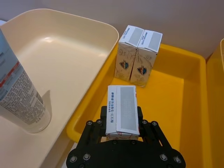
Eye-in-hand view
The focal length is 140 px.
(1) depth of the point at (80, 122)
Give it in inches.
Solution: I'd estimate 7.4 inches.
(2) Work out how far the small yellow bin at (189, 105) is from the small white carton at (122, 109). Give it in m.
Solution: 0.165 metres or so.
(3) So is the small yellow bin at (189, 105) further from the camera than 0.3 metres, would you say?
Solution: no
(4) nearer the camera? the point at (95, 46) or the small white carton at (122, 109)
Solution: The small white carton at (122, 109), it seems.
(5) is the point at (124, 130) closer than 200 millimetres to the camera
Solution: yes
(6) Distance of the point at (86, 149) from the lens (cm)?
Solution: Roughly 11.5 centimetres from the viewpoint.
